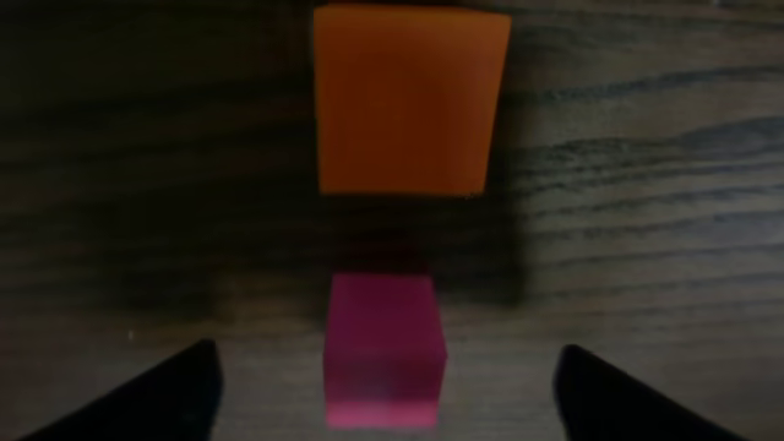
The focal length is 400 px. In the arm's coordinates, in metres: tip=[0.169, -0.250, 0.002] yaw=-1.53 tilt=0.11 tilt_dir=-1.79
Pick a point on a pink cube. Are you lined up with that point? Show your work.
Pink cube: at (384, 349)
Spot straight below the gripper: (384, 368)
Error right in the image: about 0.001 m
Error up in the image: about 0.015 m
Image right, in the arm's axes = (cos(yaw), sin(yaw)) = (cos(-1.53), sin(-1.53)) = (0.041, -0.999)
Image up, in the arm's axes = (-sin(yaw), cos(yaw)) = (0.999, 0.041)
Move = error right * image right + error up * image up = 0.001 * (0.041, -0.999) + 0.015 * (0.999, 0.041) = (0.015, 0.000) m
Target = tip + move = (0.169, -0.250) + (0.015, 0.000) = (0.184, -0.250) m
Length of the move = sqrt(0.015^2 + 0.000^2) = 0.015 m
Lined up (within 0.02 m)? 0.015 < 0.02, so yes
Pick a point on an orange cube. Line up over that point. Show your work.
Orange cube: at (410, 99)
Spot straight below the gripper: (384, 368)
Error right in the image: about 0.005 m
Error up in the image: about 0.065 m
Image right, in the arm's axes = (cos(yaw), sin(yaw)) = (cos(-1.53), sin(-1.53)) = (0.041, -0.999)
Image up, in the arm's axes = (-sin(yaw), cos(yaw)) = (0.999, 0.041)
Move = error right * image right + error up * image up = 0.005 * (0.041, -0.999) + 0.065 * (0.999, 0.041) = (0.065, -0.002) m
Target = tip + move = (0.169, -0.250) + (0.065, -0.002) = (0.234, -0.252) m
Length of the move = sqrt(0.065^2 + (-0.002)^2) = 0.065 m
Lined up before the move (within 0.02 m)? 0.065 >= 0.02, so no
